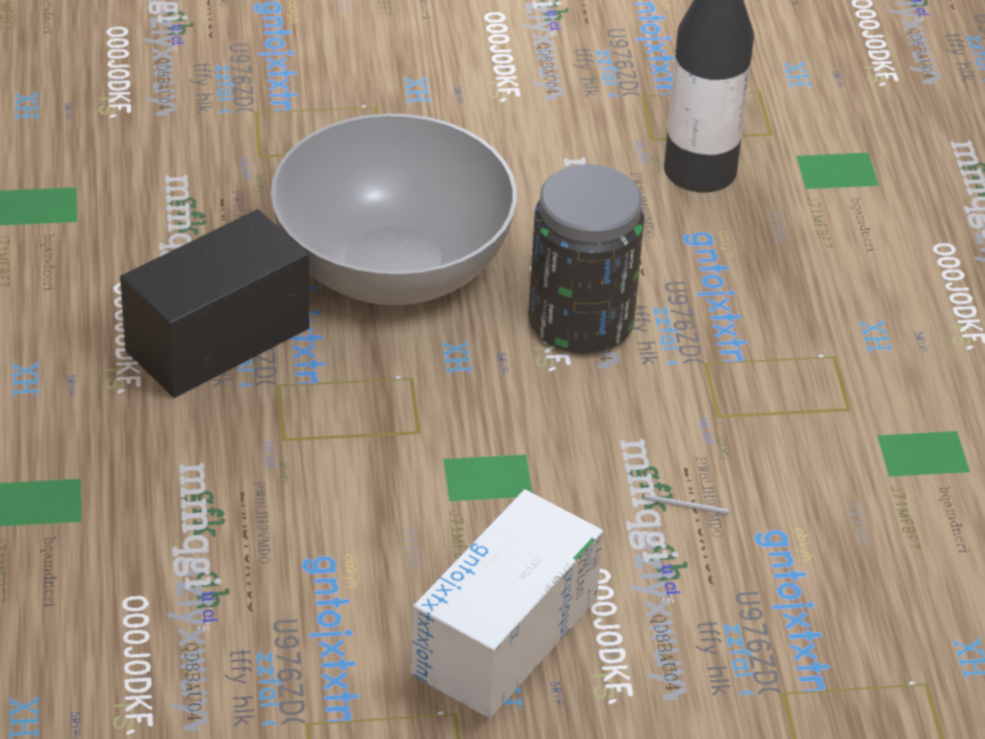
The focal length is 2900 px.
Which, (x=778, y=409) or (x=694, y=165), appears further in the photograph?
(x=694, y=165)

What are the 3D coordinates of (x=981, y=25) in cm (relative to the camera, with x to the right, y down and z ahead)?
(42.3, -29.7, 250.3)

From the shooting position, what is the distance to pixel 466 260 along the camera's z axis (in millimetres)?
2153

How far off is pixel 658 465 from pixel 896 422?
0.186 metres

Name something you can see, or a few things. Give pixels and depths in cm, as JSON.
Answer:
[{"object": "box", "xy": [506, 602], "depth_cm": 191.1}]

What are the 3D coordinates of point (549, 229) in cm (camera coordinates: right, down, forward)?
(4.2, -10.2, 212.0)

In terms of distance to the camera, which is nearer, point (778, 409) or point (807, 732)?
point (807, 732)

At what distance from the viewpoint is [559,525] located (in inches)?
77.28

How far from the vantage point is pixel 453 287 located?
217.7cm

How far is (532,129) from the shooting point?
7.802 feet

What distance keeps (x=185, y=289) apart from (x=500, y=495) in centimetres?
27.5

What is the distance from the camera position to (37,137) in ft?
7.702

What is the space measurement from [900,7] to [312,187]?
1.915 feet

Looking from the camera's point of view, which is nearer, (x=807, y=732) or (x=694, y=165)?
(x=807, y=732)

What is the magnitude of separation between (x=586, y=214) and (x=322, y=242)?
0.809ft

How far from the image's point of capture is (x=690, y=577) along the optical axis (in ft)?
6.658

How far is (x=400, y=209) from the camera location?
2.287m

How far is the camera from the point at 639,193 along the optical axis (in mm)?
2129
